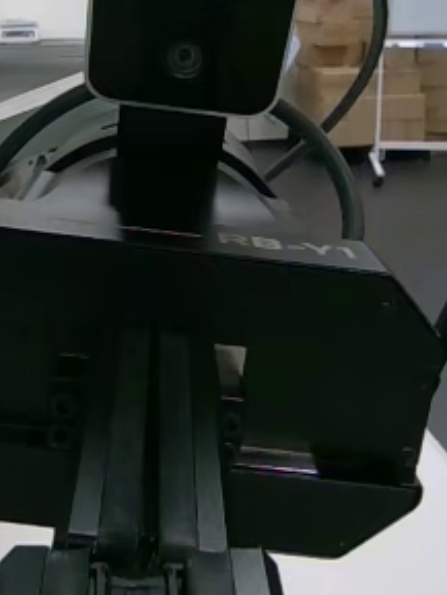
What's the depth to pixel x=388, y=75? Give it in inches. Say it as you would aloud.

one hundred ninety-eight inches

Quick check: how far is pixel x=388, y=75 from pixel x=367, y=468? Give it in inches. Say it as you would aloud.

two hundred three inches

Pixel x=139, y=198 to pixel x=116, y=486, how far? Give it in inches. Say it as you would aloud.

three inches

Depth of pixel x=139, y=198 from the viewer? Give it in inches. Say it as you would aloud.

seven inches

So how far is pixel x=445, y=13 from pixel x=233, y=52? Give it in inches. Say it as you would aloud.

one hundred ninety-four inches

